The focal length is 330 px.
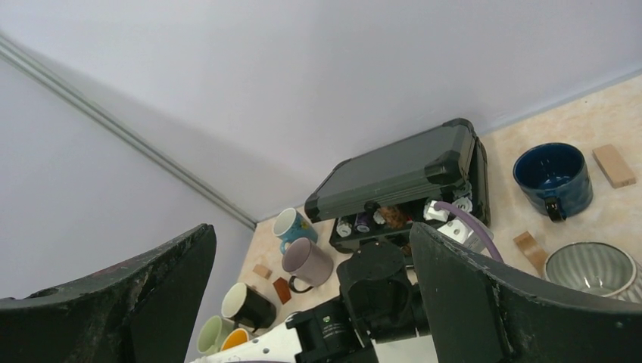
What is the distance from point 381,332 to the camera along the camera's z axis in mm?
355

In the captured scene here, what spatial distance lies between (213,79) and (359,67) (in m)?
0.345

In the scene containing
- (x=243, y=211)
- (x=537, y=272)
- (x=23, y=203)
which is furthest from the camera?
(x=243, y=211)

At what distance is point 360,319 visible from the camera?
33.9cm

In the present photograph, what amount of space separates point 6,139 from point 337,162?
0.773m

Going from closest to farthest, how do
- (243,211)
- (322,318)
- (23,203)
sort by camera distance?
(322,318) → (23,203) → (243,211)

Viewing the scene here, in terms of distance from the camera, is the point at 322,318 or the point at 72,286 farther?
the point at 322,318

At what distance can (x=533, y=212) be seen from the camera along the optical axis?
53.7 centimetres

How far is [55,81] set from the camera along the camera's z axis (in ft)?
2.783

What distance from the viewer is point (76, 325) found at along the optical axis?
0.062m

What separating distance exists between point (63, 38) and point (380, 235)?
2.831ft

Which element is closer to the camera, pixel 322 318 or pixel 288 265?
pixel 322 318

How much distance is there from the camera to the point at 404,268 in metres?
0.324

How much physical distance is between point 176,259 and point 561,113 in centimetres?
73.3

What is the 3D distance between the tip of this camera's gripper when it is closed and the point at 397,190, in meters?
0.431

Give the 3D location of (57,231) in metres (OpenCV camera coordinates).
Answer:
(-0.609, 0.109, 0.746)

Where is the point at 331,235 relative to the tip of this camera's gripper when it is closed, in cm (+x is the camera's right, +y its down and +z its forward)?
(2.8, 9.8, 59.8)

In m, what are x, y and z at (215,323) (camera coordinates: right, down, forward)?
(-0.258, 0.341, 0.794)

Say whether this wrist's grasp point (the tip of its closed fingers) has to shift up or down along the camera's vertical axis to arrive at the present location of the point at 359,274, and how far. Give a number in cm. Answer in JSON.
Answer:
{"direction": "down", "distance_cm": 7.0}

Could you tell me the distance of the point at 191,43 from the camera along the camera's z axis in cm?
71.4

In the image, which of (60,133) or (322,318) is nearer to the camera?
(322,318)

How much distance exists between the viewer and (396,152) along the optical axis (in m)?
0.672

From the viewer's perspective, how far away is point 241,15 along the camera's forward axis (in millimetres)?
646

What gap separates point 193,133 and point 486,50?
74.3cm

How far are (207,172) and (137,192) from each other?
0.667 feet

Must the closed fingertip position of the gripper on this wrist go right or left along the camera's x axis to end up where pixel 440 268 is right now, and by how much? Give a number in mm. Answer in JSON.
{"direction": "right", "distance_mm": 45}

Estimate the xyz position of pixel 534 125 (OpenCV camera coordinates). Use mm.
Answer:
(422, -116, 640)
